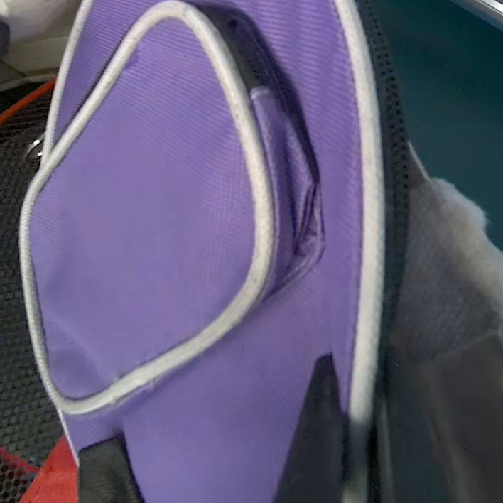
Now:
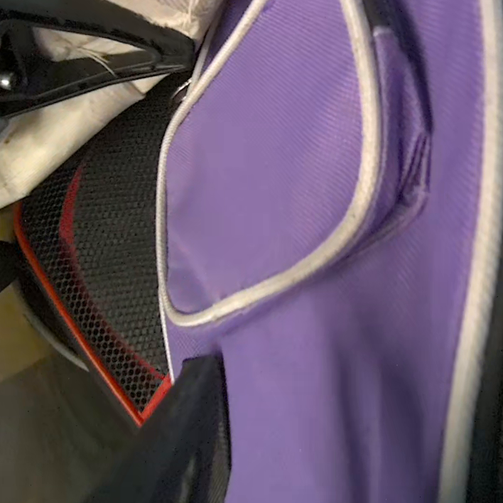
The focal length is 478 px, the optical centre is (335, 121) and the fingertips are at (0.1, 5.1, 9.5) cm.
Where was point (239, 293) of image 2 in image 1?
[140, 370]
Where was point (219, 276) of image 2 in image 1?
[113, 354]
